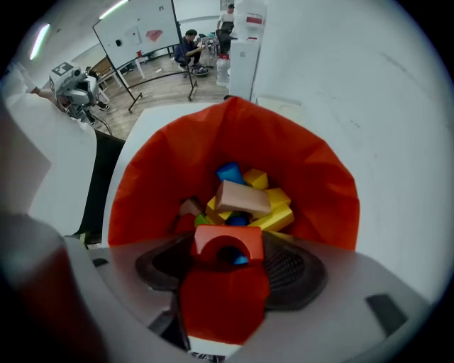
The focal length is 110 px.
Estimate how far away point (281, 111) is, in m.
0.226
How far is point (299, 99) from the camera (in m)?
0.254
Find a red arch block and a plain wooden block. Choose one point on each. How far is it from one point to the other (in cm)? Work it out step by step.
Red arch block: at (210, 238), depth ≈ 8.4 cm
Plain wooden block: at (232, 196), depth ≈ 11.2 cm
Difference across the image ≈ 3.9 cm
Depth difference = 11.2 - 8.4 = 2.8 cm
Distance = sqrt(difference across the image^2 + depth difference^2) = sqrt(3.9^2 + 2.8^2) = 4.8 cm
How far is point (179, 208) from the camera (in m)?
0.151
